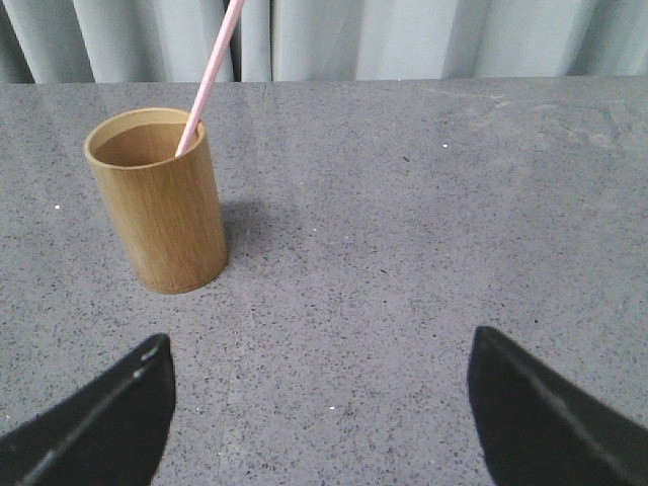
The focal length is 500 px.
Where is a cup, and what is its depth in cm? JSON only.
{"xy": [160, 197], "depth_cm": 34.0}
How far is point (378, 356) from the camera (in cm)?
36.8
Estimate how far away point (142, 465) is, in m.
0.10
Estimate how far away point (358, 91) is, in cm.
66.9
